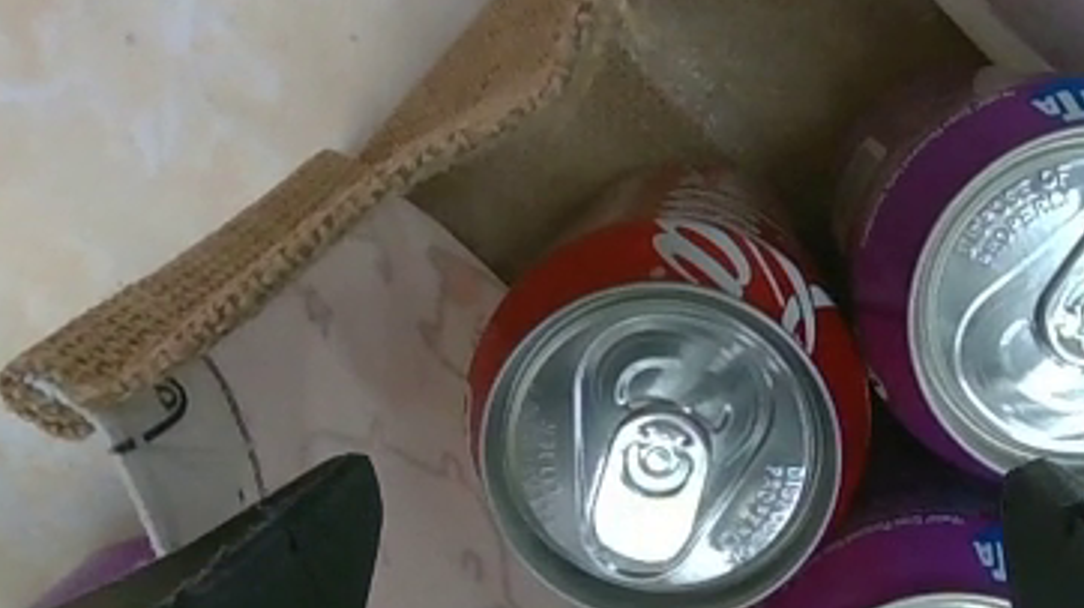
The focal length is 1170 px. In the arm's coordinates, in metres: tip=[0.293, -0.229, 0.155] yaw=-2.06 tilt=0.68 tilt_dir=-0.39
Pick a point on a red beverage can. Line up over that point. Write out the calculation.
Red beverage can: at (669, 444)
Going straight down, the gripper lands at: (706, 441)
Error right in the picture ≈ -0.005 m
Error up in the picture ≈ -0.001 m
Picture right, in the arm's axes = (cos(yaw), sin(yaw)) = (cos(-2.06), sin(-2.06)) = (-0.470, -0.883)
Picture up, in the arm's axes = (-sin(yaw), cos(yaw)) = (0.883, -0.470)
Move = error right · picture right + error up · picture up = -0.005 · (-0.470, -0.883) + (-0.001) · (0.883, -0.470) = (0.001, 0.005) m
Goal = tip + move = (0.293, -0.229) + (0.001, 0.005) = (0.294, -0.224) m
Length of the move = √(0.001² + 0.005²) = 0.005 m
Lined up before moving (within 0.02 m)? 0.005 < 0.02, so yes
